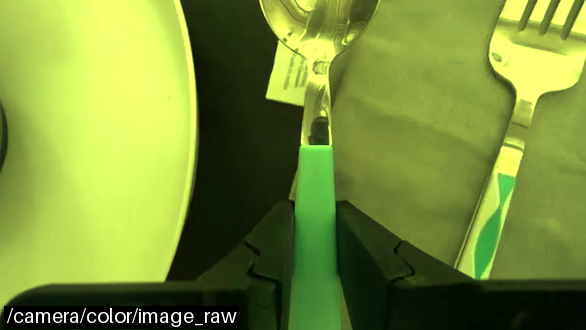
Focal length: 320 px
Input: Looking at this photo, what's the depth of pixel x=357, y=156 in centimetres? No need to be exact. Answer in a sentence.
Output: Measured from the camera, pixel x=357, y=156 is 12 cm away.
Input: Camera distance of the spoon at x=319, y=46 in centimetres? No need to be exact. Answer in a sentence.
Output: Along the camera's viewing axis, the spoon at x=319, y=46 is 11 cm out.
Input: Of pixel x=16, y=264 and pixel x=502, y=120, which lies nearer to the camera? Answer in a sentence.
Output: From the camera's viewpoint, the closer of pixel x=16, y=264 and pixel x=502, y=120 is pixel x=502, y=120.
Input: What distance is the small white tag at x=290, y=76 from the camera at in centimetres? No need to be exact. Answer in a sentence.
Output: In camera coordinates, the small white tag at x=290, y=76 has a depth of 13 cm.
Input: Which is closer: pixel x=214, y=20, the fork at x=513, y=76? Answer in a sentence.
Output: Checking pixel x=214, y=20 against the fork at x=513, y=76, the one with less depth is the fork at x=513, y=76.
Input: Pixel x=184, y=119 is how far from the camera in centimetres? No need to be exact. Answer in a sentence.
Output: Seen from the camera, pixel x=184, y=119 lies at a depth of 13 cm.
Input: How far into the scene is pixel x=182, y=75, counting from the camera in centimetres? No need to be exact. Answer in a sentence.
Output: Relative to the camera, pixel x=182, y=75 sits at a depth of 13 cm.
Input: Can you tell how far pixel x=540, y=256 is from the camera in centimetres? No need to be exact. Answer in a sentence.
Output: In camera coordinates, pixel x=540, y=256 has a depth of 11 cm.
